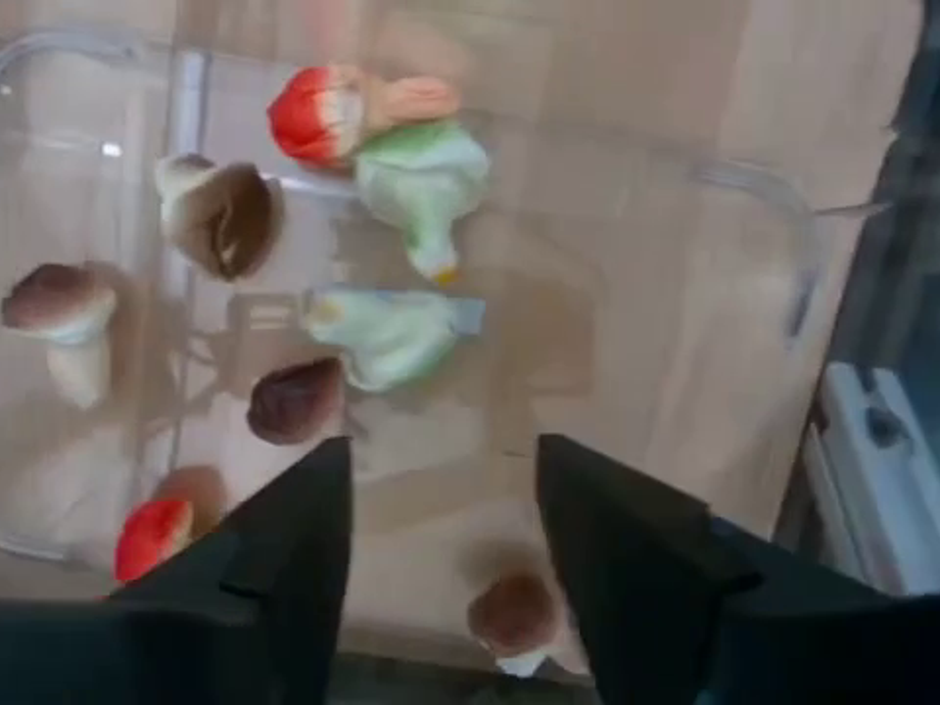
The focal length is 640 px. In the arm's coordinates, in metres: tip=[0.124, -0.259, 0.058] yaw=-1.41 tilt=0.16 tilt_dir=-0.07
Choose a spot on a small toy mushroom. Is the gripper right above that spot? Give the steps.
Small toy mushroom: pixel (59, 302)
Spot straight below the gripper: (411, 385)
Offset right in the image: about -0.086 m
Offset up in the image: about 0.023 m
Image right, in the arm's axes = (cos(yaw), sin(yaw)) = (cos(-1.41), sin(-1.41)) = (0.160, -0.987)
Image up, in the arm's axes = (-sin(yaw), cos(yaw)) = (0.987, 0.160)
Move = offset right * image right + offset up * image up = -0.086 * (0.160, -0.987) + 0.023 * (0.987, 0.160) = (0.009, 0.089) m
Goal = tip + move = (0.124, -0.259) + (0.009, 0.089) = (0.133, -0.170) m
Length of the move = sqrt(0.009^2 + 0.089^2) = 0.089 m
Lined up (within 0.02 m)? 0.089 >= 0.02, so no
